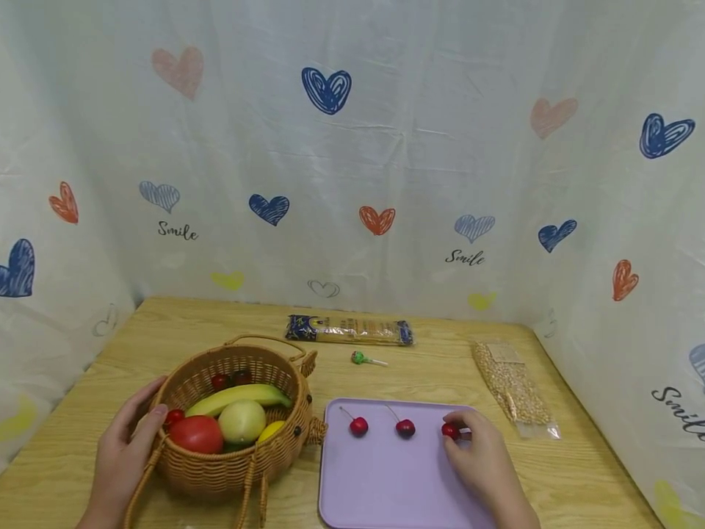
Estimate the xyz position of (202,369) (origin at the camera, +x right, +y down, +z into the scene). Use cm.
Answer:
(-26.0, 20.2, 59.0)

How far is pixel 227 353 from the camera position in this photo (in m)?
0.580

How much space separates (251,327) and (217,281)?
0.490 feet

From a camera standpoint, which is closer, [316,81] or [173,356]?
[316,81]

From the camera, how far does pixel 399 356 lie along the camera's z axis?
77.5 centimetres

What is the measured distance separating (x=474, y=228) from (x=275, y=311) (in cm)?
51.4

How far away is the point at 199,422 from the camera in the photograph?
511 mm

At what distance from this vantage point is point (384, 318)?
0.862 metres

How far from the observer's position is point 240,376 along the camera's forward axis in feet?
2.010

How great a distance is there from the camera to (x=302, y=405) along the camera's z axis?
1.635 ft

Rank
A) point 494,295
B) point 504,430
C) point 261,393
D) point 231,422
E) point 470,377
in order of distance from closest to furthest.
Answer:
point 231,422 → point 261,393 → point 504,430 → point 470,377 → point 494,295

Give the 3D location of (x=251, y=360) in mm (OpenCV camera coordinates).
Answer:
(-185, 195, 624)

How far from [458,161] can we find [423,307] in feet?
1.387

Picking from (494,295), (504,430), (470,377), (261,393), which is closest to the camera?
(261,393)

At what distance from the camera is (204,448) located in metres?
0.484

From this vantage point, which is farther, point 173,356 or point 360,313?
point 360,313

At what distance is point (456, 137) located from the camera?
57.1 centimetres

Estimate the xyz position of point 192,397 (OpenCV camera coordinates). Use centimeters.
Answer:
(-27.4, 25.3, 58.4)

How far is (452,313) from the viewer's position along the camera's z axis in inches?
34.98

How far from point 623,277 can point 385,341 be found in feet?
1.572

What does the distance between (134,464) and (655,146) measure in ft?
2.951

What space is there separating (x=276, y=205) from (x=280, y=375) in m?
0.355

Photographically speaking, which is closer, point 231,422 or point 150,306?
point 231,422
